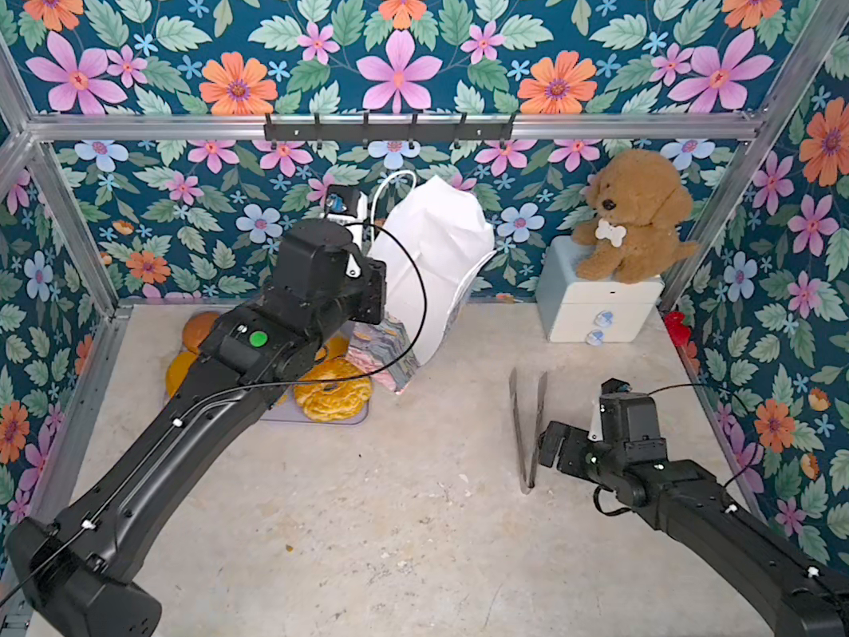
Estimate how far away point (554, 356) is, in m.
1.14
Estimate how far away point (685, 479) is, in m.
0.62
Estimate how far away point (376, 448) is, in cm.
101.0
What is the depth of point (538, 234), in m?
1.14
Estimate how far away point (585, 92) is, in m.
0.93
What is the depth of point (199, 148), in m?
1.00
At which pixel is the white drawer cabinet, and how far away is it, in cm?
(574, 309), 108.5 cm
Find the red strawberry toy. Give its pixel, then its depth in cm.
(675, 326), 119.9 cm
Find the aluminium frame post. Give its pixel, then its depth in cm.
(720, 243), 109.2 cm
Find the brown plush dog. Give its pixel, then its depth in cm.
(640, 219), 93.1 cm
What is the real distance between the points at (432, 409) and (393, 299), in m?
0.23
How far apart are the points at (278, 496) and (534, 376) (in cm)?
52.3
